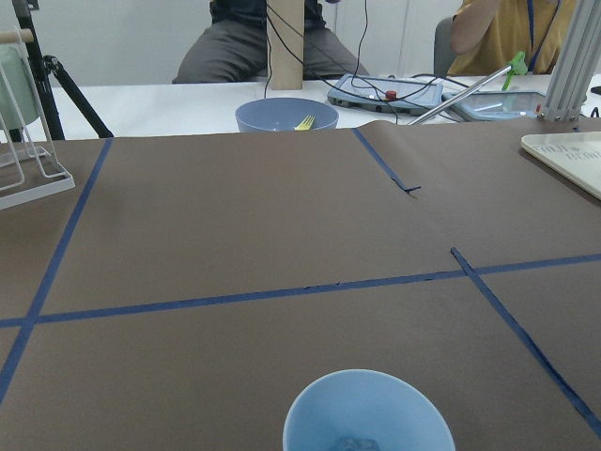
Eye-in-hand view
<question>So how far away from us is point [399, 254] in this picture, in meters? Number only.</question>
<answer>0.456</answer>
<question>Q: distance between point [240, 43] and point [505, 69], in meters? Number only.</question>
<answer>0.822</answer>
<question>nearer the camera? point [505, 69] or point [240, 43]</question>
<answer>point [505, 69]</answer>
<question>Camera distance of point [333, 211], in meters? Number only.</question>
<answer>0.523</answer>
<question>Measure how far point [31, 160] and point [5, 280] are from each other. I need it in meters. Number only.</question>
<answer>0.272</answer>
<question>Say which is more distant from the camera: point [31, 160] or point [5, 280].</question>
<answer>point [31, 160]</answer>
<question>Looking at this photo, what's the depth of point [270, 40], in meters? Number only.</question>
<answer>1.219</answer>
